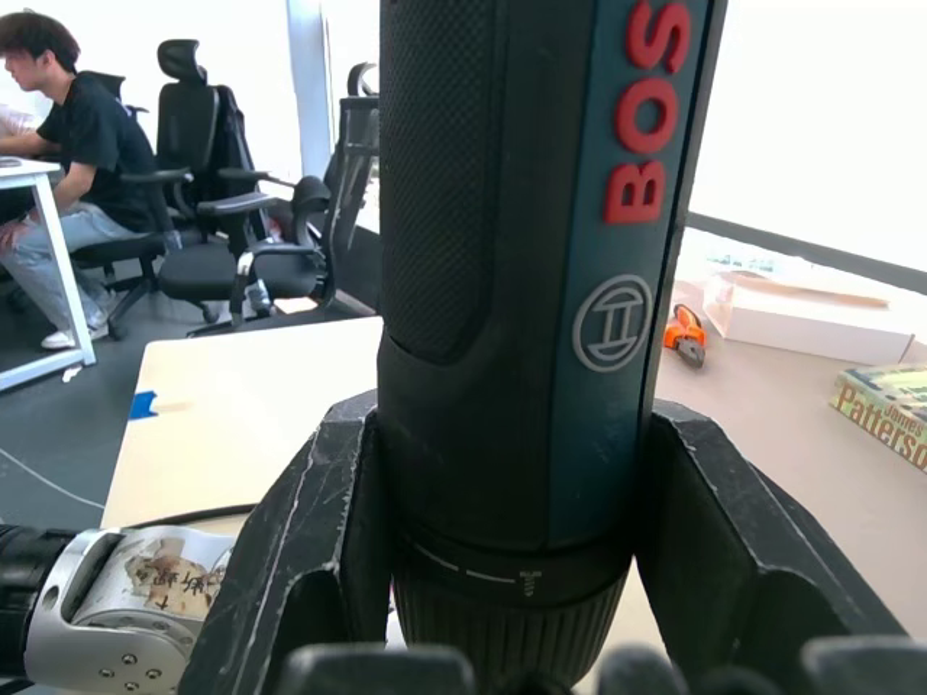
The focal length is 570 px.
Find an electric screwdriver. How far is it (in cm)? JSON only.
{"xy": [542, 122], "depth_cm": 5.4}
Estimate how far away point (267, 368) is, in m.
0.526
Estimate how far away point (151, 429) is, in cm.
43.4
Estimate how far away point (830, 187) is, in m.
0.841
